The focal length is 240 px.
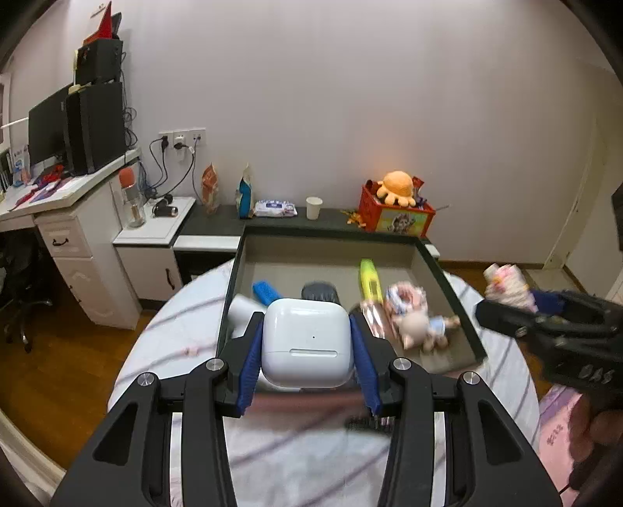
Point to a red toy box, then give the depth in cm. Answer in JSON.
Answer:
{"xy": [396, 215], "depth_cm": 101.2}

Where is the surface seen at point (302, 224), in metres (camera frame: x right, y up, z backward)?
(-0.015, 0.144, -1.065)

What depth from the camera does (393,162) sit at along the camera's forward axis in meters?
1.097

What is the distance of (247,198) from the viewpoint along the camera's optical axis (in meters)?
0.991

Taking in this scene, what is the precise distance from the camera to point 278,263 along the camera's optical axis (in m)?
0.363

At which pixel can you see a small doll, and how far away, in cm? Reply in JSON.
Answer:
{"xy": [421, 327], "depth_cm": 25.0}

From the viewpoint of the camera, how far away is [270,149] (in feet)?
3.329

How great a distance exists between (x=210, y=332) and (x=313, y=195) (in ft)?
3.330

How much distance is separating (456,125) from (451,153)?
167 millimetres

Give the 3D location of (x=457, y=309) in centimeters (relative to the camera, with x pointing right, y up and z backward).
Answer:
(19.8, -6.9, -26.3)

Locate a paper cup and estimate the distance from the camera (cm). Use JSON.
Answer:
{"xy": [313, 207], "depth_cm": 107.8}

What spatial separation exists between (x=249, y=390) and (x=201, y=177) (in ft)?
3.848

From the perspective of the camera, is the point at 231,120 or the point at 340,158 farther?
the point at 340,158

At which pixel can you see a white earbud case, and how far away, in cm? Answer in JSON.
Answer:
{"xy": [306, 343], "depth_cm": 10.0}

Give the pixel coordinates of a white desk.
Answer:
(70, 233)

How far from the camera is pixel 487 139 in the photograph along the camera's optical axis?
1.002 metres

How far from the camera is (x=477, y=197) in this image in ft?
4.102

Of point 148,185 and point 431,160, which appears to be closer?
point 148,185

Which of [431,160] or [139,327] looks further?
[431,160]

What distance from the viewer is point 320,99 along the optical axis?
887mm

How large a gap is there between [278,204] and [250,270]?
2.747 ft

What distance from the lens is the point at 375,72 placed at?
81.0 cm
